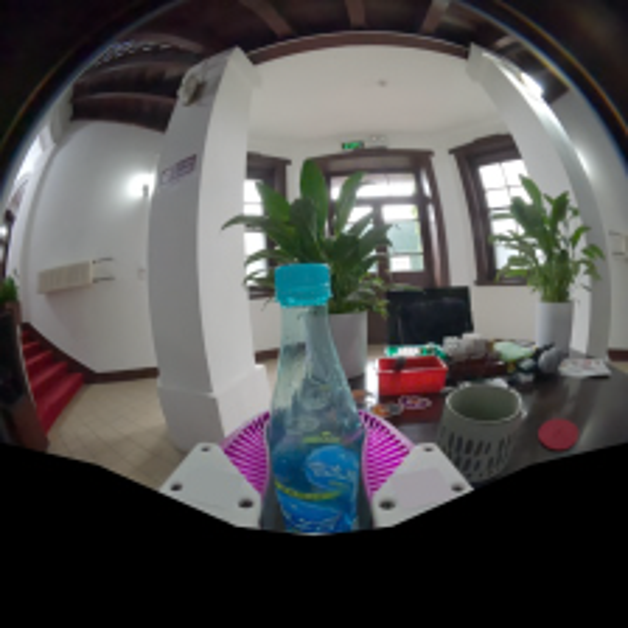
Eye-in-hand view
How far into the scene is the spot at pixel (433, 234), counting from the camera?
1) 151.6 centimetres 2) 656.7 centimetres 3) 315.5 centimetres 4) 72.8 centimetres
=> 3
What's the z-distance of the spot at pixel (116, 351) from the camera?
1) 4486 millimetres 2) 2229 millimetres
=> 2
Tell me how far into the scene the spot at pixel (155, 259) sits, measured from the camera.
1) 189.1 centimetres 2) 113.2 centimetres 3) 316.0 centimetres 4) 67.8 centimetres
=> 2
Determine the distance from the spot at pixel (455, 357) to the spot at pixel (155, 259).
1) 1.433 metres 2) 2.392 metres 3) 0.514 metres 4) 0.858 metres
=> 1
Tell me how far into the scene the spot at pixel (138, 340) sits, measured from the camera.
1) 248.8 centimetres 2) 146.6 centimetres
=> 1
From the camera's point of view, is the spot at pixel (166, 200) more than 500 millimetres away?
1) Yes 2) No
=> 1
